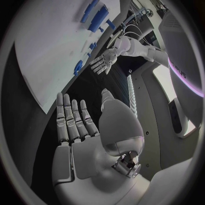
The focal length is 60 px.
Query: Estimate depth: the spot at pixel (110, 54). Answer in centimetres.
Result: 28.1 centimetres
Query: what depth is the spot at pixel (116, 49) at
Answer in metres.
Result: 0.261 metres
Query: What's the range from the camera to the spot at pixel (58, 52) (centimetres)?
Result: 7.8 centimetres
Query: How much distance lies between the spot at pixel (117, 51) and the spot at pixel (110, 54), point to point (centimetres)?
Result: 4.2 centimetres
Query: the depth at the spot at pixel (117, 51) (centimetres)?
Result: 26.8 centimetres
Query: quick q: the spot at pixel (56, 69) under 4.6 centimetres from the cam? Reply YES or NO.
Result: NO
